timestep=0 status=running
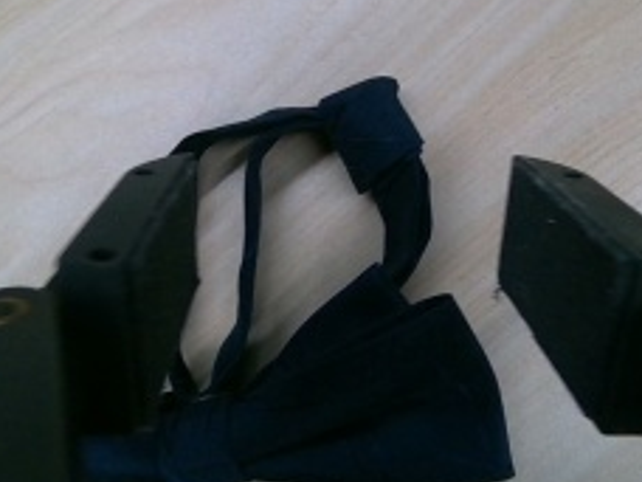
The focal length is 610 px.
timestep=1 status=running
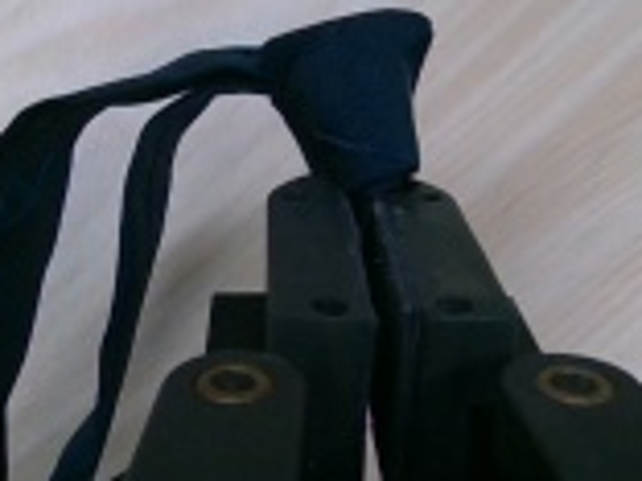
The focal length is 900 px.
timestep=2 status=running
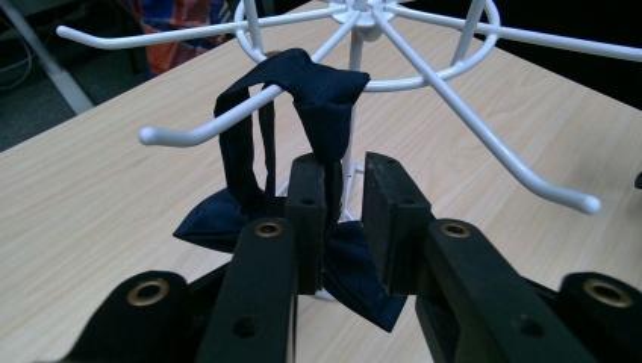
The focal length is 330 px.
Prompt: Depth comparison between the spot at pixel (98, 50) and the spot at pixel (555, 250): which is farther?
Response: The spot at pixel (98, 50).

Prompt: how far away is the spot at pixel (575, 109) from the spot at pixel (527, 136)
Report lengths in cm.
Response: About 9.0 centimetres.

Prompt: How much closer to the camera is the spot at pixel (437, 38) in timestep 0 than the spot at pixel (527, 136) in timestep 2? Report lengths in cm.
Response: 22.3 centimetres.

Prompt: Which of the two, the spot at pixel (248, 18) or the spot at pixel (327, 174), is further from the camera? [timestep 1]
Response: The spot at pixel (248, 18).

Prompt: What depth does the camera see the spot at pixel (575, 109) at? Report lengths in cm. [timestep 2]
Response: About 39.9 centimetres.

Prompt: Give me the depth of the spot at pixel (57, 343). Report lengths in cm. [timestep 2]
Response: About 24.2 centimetres.

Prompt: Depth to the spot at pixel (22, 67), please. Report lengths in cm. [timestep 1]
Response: About 16.3 centimetres.

